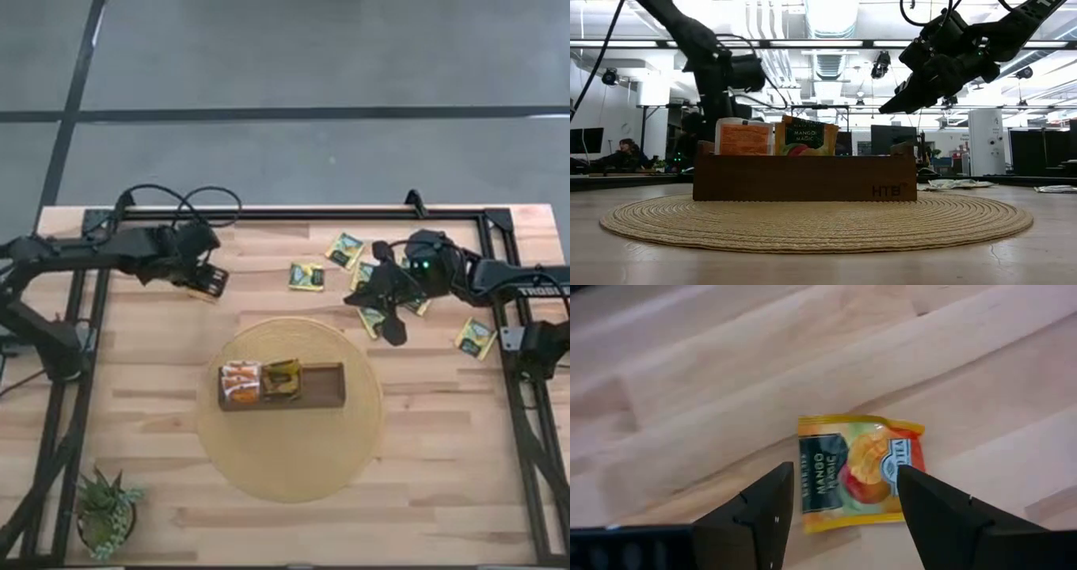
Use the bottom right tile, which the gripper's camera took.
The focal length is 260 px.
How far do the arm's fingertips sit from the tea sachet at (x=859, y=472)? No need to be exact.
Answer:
39 mm
